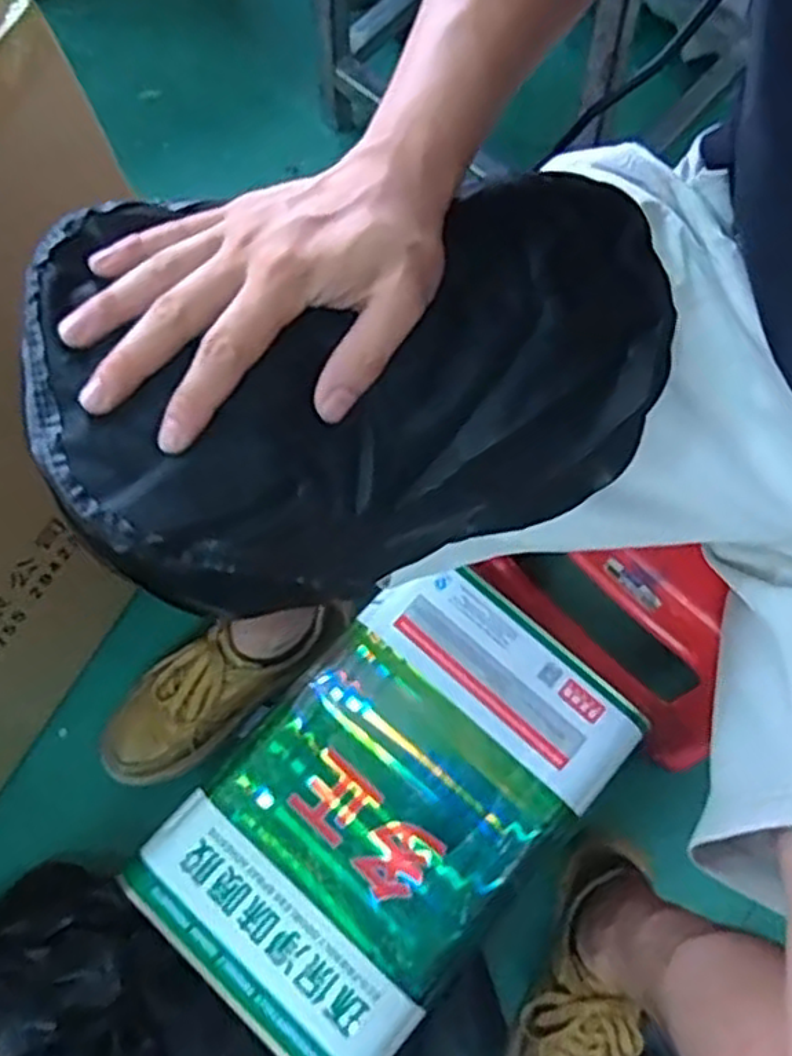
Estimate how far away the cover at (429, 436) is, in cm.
42.5
